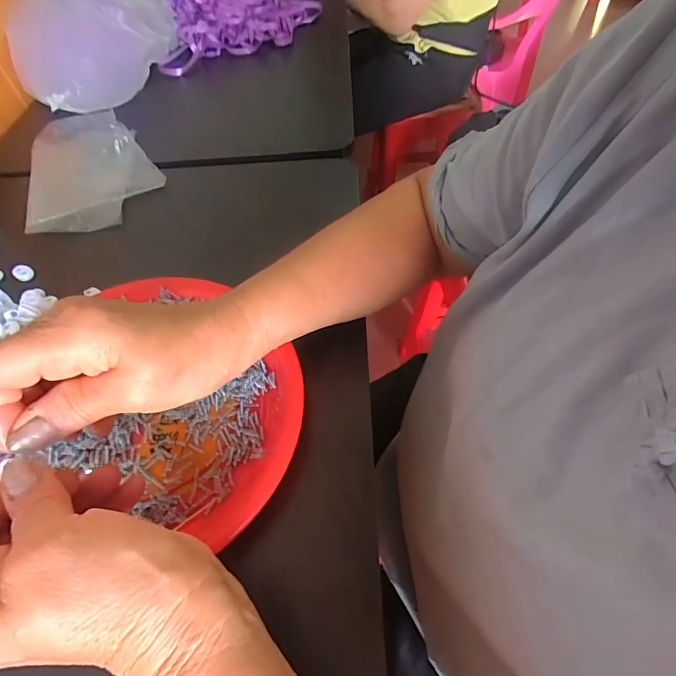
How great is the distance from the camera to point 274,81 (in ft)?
2.409

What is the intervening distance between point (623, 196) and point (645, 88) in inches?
1.84

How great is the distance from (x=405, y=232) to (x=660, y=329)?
18.3 centimetres

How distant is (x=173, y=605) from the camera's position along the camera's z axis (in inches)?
6.17

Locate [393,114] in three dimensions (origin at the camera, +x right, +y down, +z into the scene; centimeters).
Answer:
(15.9, -63.6, 116.4)

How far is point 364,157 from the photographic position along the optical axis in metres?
1.348

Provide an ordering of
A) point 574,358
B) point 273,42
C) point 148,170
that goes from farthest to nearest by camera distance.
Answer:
point 273,42 > point 148,170 > point 574,358

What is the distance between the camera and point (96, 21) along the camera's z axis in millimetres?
556

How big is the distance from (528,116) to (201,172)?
0.395 meters

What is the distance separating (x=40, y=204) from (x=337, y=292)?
1.219ft

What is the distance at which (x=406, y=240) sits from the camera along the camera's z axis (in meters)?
0.319

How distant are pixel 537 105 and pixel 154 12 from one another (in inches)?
26.23

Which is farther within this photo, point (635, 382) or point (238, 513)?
point (238, 513)

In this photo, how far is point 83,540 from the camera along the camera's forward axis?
0.156 m

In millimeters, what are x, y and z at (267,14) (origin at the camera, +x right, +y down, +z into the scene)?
(-124, -570, 722)

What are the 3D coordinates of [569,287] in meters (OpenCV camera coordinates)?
(0.122, -0.027, 0.216)

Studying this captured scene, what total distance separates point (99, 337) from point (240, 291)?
0.289ft

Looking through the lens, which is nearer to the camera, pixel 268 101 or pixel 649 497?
pixel 649 497

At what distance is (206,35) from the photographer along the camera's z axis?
2.202ft

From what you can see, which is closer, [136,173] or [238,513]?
[238,513]

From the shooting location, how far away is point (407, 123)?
1.126m

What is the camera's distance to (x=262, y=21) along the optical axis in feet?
2.331

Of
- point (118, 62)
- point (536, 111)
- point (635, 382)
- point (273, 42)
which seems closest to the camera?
point (635, 382)
